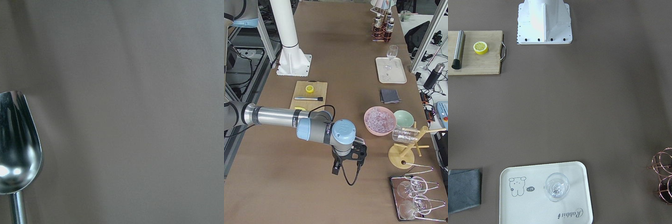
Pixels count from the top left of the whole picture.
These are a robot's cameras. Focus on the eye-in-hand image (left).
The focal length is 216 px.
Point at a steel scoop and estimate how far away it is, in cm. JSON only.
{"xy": [9, 145], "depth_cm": 30.8}
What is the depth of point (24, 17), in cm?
32.9
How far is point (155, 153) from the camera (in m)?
0.34
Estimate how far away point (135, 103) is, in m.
0.33
